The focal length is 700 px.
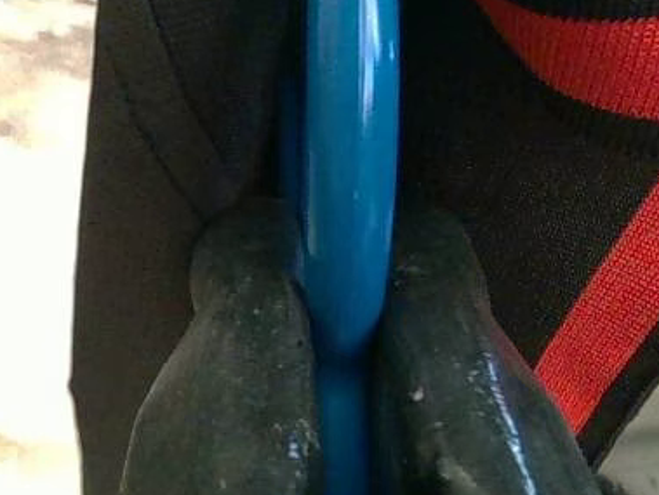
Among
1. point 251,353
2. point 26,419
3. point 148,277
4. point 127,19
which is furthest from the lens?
point 26,419

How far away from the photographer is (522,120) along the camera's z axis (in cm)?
9.5

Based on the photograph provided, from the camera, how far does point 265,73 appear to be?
9.0 centimetres

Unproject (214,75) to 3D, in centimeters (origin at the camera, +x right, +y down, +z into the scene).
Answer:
(-1.5, -2.2, 8.7)

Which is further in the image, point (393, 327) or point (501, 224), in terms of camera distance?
point (501, 224)

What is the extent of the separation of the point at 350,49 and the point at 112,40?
3.7 centimetres

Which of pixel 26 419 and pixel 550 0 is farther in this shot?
pixel 26 419

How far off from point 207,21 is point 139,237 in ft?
0.114

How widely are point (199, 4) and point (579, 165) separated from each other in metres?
0.054

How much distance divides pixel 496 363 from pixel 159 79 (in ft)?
0.177

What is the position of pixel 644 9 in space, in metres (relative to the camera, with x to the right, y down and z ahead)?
(0.034, -0.026, 0.077)

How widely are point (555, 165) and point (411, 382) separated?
4.6cm

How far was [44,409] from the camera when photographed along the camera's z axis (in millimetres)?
754

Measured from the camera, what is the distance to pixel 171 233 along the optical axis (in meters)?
0.100

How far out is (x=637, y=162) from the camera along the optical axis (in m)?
0.089

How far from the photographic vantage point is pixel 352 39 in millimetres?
68

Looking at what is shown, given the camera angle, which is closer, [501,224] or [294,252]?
[294,252]

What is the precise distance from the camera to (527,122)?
0.095 m

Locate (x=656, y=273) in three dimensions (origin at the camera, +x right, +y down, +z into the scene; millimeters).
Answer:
(45, 4, 100)

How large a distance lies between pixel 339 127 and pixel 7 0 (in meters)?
1.118

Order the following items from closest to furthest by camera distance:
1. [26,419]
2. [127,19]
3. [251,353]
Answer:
[251,353] < [127,19] < [26,419]

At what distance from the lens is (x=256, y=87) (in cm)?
9.0

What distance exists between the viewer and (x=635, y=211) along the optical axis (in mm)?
95
